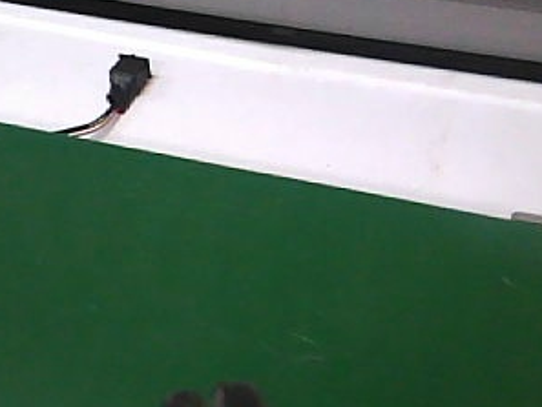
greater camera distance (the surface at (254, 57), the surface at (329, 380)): surface at (254, 57)
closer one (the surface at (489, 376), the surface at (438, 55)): surface at (489, 376)
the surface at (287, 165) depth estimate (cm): 50.7
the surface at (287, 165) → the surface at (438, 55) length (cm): 12.6
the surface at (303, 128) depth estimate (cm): 52.7
